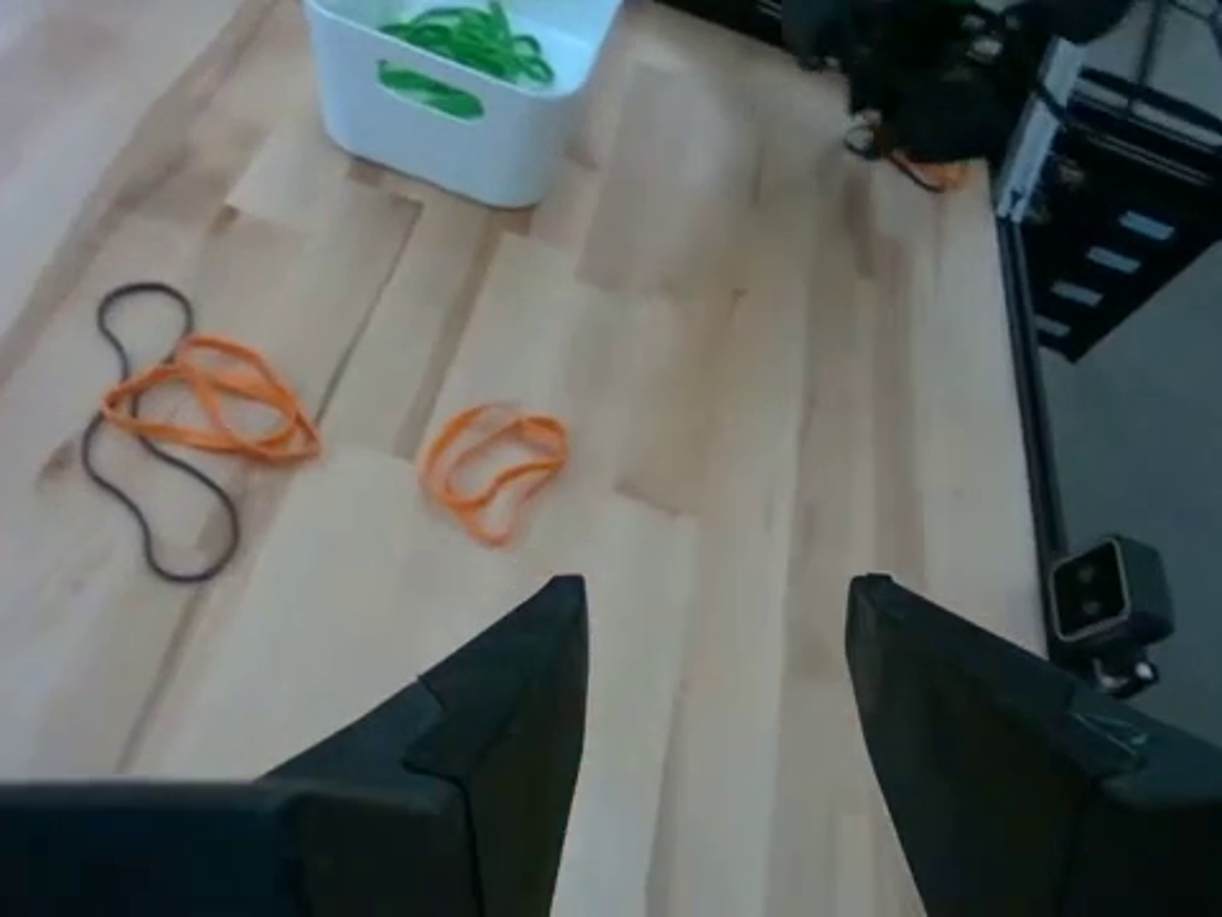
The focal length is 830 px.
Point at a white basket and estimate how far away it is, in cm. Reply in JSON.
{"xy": [490, 156], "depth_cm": 42.5}
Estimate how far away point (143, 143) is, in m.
0.411
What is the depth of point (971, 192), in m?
0.600
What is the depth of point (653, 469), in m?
0.396
